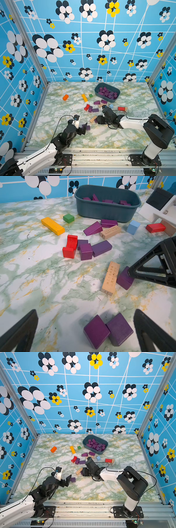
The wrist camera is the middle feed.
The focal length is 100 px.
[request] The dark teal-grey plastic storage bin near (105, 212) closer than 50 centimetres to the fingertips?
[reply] Yes.
